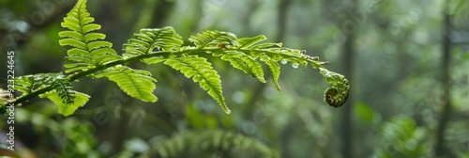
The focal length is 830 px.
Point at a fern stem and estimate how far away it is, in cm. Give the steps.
Position in the image: (153, 55)
Edge pixels: (15, 101), (322, 61)
Apparent size = √((322 - 15)² + (101 - 61)²) = 310 px
Physical size ≈ 22.6 cm
Distance = focal length · physical size / apparent size = 830 · 22.6 / 310 = 60.5 cm
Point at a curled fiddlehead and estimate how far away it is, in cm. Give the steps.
Position in the image: (336, 88)
Edge pixels: (331, 71), (340, 106)
Apparent size = √((340 - 331)² + (106 - 71)²) = 36 px
Physical size ≈ 2.6 cm
Distance = focal length · physical size / apparent size = 830 · 2.6 / 36 = 59.9 cm
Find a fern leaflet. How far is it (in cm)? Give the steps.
Position in the image: (201, 75)
Edge pixels: (178, 57), (230, 110)
Apparent size = √((230 - 178)² + (110 - 57)²) = 74 px
Physical size ≈ 5.8 cm
Distance = focal length · physical size / apparent size = 830 · 5.8 / 74 = 65.1 cm
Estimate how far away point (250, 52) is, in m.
0.623
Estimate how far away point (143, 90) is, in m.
0.687
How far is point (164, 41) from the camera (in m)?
0.626
